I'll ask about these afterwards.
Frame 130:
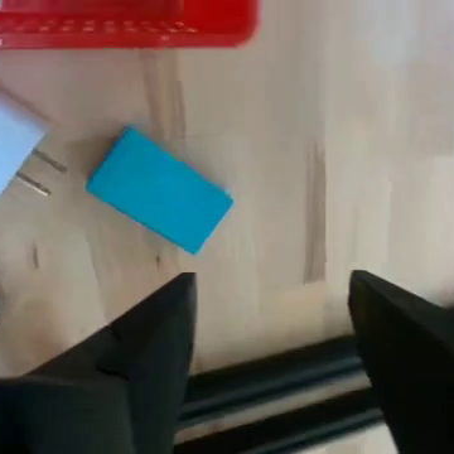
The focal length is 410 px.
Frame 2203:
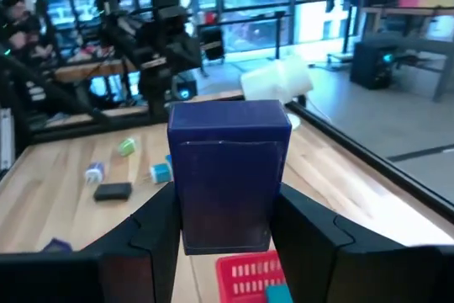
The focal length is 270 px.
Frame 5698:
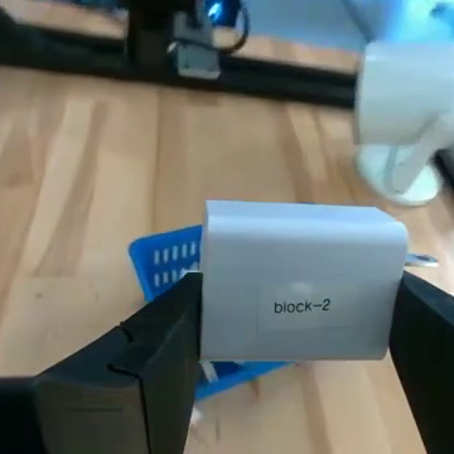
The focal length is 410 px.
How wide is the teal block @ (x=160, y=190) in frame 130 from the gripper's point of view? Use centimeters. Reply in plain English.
The teal block @ (x=160, y=190) in frame 130: about 3.5 centimetres.

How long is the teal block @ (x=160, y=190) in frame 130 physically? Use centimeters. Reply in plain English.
It measures roughly 6.3 centimetres.

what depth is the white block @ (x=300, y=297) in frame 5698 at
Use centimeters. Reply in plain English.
9.2 centimetres, roughly.

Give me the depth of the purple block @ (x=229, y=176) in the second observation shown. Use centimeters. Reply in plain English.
It's 8.8 centimetres away.

